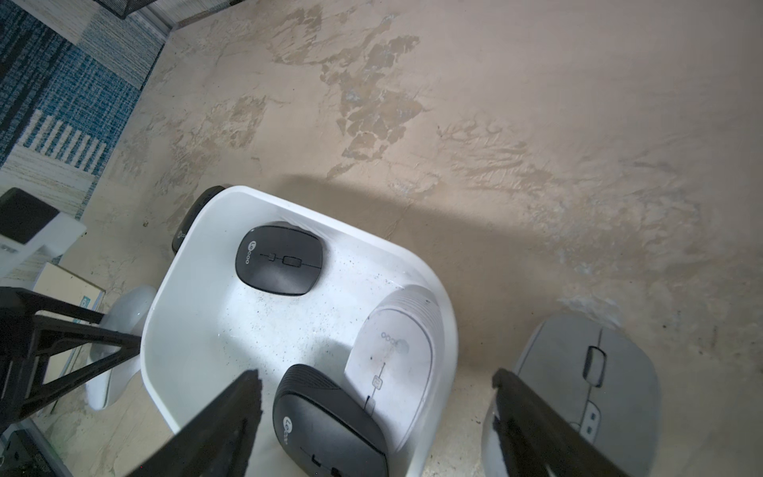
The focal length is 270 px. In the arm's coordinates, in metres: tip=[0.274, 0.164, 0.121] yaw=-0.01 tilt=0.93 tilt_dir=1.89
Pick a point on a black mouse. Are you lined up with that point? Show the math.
Black mouse: at (326, 425)
Where the gripper would land, going straight down: (430, 377)
Error right in the picture: about -0.064 m
Error up in the picture: about -0.027 m
Picture right, in the arm's axes = (cos(yaw), sin(yaw)) = (cos(-0.01), sin(-0.01)) = (1.000, -0.010)
Picture up, in the arm's axes = (-sin(yaw), cos(yaw)) = (0.010, 1.000)
Move = error right * picture right + error up * picture up = -0.064 * (1.000, -0.010) + (-0.027) * (0.010, 1.000) = (-0.064, -0.026) m
New position = tip + move = (0.274, 0.164) + (-0.064, -0.026) = (0.210, 0.138) m
Length of the move = sqrt((-0.064)^2 + (-0.026)^2) = 0.069 m
Lined up (within 0.02 m)? 0.069 >= 0.02, so no
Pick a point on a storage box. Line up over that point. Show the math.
Storage box: at (198, 330)
Where the gripper would land, going straight down: (430, 377)
Error right in the picture: about -0.226 m
Error up in the picture: about 0.030 m
Picture right, in the arm's axes = (cos(yaw), sin(yaw)) = (cos(-0.01), sin(-0.01)) = (1.000, -0.010)
Picture up, in the arm's axes = (-sin(yaw), cos(yaw)) = (0.010, 1.000)
Move = error right * picture right + error up * picture up = -0.226 * (1.000, -0.010) + 0.030 * (0.010, 1.000) = (-0.226, 0.032) m
New position = tip + move = (0.274, 0.164) + (-0.226, 0.032) = (0.048, 0.196) m
Length of the move = sqrt((-0.226)^2 + 0.032^2) = 0.228 m
Already lined up (within 0.02 m)? 0.228 >= 0.02, so no
